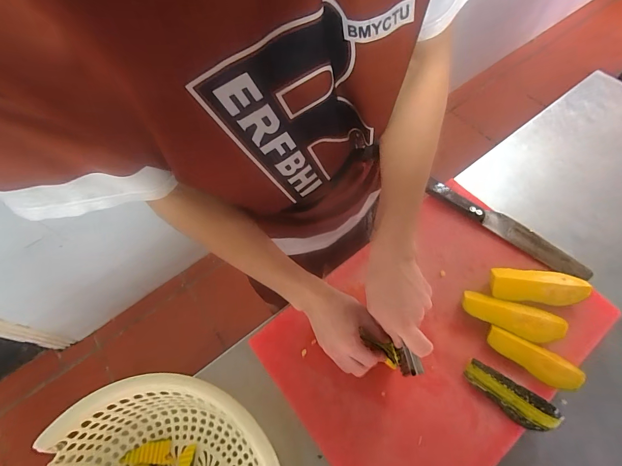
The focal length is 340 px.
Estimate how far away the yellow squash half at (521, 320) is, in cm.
53.7
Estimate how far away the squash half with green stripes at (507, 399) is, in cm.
47.5
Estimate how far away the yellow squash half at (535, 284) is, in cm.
54.2
